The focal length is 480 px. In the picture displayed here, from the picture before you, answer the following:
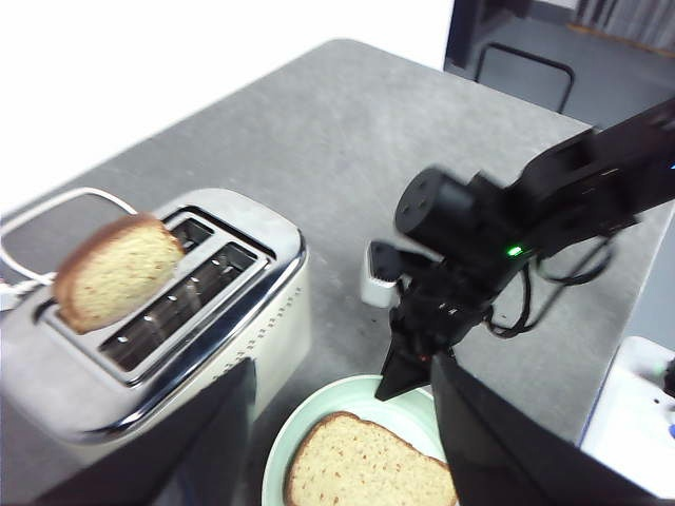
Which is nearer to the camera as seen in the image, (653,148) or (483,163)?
(653,148)

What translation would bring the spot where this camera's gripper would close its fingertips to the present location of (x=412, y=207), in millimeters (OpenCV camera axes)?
(49, -64, 230)

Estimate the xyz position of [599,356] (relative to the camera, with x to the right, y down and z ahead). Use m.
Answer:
(0.309, 0.126, 0.585)

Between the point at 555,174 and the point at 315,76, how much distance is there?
0.818 m

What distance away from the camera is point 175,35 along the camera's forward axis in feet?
2.708

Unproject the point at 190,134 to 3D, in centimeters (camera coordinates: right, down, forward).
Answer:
(-28.2, -21.7, 87.6)

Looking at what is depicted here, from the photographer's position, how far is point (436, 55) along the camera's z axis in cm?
173.6

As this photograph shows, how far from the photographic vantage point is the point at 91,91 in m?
0.748

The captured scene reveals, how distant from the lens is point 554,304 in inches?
25.11

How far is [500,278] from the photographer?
36.7 cm

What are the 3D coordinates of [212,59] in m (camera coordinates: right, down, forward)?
(-0.253, -0.370, 0.916)

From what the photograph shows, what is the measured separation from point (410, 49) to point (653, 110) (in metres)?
1.371

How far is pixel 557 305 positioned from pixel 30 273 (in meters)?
0.680

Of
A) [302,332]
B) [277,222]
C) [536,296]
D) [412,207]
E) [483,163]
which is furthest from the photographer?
[483,163]

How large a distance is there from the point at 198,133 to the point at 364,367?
21.94 inches

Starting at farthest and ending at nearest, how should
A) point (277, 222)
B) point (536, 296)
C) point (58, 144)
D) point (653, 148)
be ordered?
point (58, 144) → point (536, 296) → point (277, 222) → point (653, 148)

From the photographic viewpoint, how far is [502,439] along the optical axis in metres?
0.080

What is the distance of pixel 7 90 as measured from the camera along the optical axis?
25.45 inches

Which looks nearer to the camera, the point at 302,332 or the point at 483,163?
the point at 302,332

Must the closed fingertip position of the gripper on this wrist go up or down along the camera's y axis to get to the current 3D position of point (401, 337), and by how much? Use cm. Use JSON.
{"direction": "down", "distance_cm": 4.5}

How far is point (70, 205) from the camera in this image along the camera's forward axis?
73.4 centimetres

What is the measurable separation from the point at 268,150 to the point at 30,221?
1.255 ft

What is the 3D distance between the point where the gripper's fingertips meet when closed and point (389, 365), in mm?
339

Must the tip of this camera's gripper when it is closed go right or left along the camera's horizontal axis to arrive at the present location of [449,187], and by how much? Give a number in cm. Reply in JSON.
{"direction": "right", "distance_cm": 7.2}

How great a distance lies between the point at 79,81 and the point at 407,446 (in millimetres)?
691

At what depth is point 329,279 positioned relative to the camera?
0.653 meters

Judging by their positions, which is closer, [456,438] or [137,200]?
[456,438]
